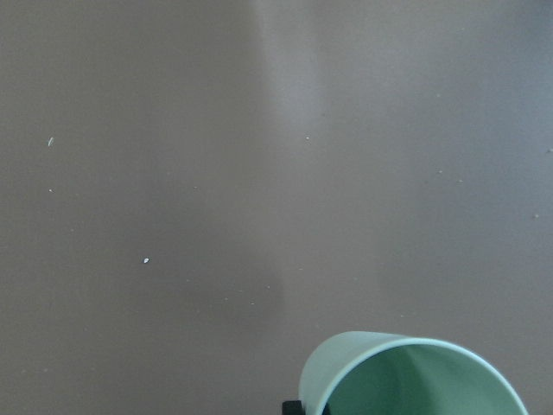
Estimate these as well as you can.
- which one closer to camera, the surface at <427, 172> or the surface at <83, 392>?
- The surface at <83, 392>
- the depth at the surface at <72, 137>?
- 295 mm
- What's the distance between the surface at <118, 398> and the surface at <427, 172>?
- 275 mm
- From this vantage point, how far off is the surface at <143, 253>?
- 284 mm
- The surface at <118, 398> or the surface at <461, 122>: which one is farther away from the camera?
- The surface at <461, 122>
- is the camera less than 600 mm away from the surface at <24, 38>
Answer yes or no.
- Yes
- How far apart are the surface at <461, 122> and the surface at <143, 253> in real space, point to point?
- 269 mm
